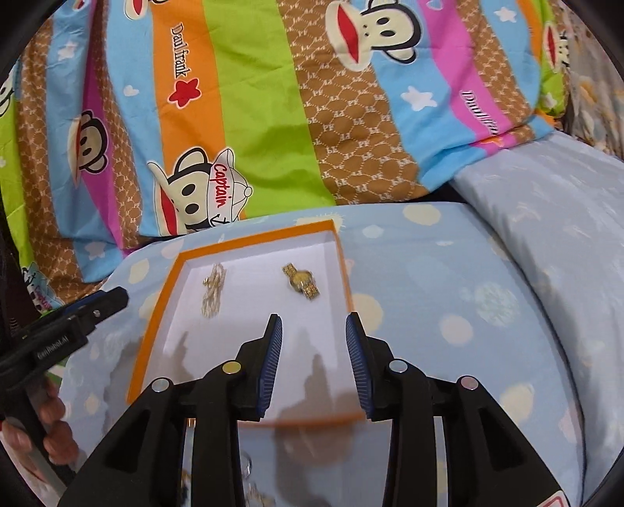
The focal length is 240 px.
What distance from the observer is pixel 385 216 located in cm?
30.2

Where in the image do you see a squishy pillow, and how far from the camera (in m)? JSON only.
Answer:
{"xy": [448, 292], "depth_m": 0.202}

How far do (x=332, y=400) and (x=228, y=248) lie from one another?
8.42 inches

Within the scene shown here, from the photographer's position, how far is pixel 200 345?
217 millimetres

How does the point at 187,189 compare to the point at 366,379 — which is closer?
the point at 366,379

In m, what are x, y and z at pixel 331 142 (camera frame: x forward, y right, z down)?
(0.359, 0.029, -0.196)

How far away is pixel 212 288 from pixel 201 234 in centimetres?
14.2

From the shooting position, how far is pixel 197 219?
15.37 inches

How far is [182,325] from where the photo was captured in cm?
23.9

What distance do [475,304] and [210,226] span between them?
401 mm

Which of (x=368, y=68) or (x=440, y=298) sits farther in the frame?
(x=368, y=68)

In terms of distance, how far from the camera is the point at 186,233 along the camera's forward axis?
16.55 inches

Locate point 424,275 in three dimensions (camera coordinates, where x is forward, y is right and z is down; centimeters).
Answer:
(22.3, 11.0, 1.3)

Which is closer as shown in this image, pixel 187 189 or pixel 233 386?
pixel 233 386

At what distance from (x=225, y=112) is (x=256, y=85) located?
75 mm

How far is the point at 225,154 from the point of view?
0.37 metres

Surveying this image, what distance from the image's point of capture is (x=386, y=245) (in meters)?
0.27

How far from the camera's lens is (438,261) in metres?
0.23
